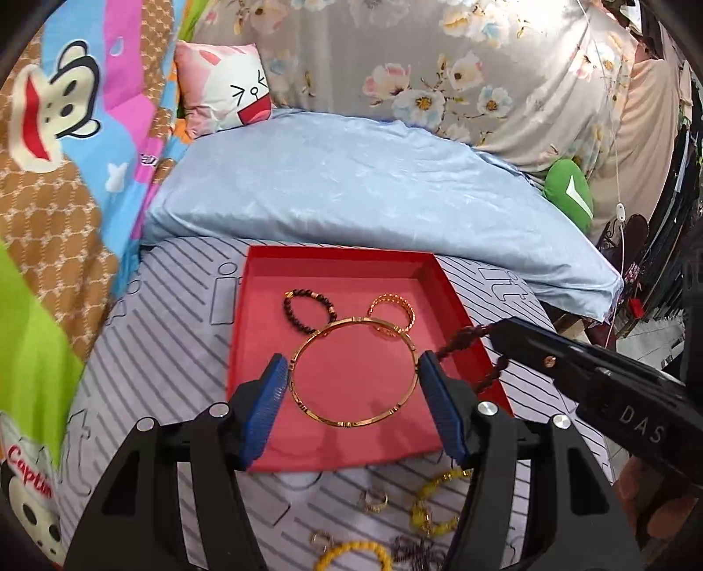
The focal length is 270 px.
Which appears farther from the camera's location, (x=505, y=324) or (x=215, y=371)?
(x=215, y=371)

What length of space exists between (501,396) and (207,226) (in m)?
0.443

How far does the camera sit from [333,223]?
39.6cm

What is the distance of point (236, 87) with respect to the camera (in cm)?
60.1

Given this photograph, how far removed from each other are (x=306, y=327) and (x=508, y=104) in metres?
1.227

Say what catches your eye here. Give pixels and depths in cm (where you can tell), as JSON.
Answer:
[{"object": "small ring", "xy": [374, 501]}, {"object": "red tray", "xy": [334, 259], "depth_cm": 33.3}, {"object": "large gold bangle", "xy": [347, 424]}, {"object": "blue pillow", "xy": [352, 185], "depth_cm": 49.5}]

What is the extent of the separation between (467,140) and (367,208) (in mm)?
937

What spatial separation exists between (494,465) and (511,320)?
0.086 metres

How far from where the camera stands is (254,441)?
2.77 inches

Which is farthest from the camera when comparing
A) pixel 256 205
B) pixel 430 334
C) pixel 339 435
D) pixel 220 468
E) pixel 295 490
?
pixel 256 205

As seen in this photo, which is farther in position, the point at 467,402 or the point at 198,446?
the point at 467,402

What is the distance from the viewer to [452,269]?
1.363ft

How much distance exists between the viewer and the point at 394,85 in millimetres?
837

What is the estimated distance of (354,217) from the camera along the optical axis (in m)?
0.413

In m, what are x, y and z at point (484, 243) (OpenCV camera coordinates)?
(0.243, -0.076, 0.448)

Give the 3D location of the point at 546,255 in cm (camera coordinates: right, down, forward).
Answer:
(44.0, -6.8, 48.9)

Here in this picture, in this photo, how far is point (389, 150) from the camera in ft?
2.423

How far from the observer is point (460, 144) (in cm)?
100.0
